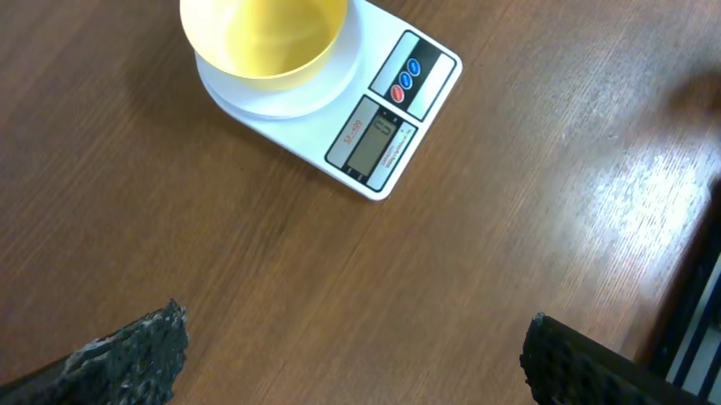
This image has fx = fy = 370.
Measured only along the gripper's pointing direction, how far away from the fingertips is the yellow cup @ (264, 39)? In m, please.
0.259 m
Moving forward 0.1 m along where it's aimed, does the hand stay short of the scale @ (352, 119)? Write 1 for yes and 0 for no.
1
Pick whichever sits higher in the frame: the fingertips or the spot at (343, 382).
the fingertips
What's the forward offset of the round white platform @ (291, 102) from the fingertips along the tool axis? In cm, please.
23.3 cm
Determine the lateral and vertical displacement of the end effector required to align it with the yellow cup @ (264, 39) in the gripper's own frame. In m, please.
0.080 m left; 0.061 m up
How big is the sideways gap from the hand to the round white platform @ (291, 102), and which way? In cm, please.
5.7 cm left
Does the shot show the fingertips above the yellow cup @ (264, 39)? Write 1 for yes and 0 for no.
0
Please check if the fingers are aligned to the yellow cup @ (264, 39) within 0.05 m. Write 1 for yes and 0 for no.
0
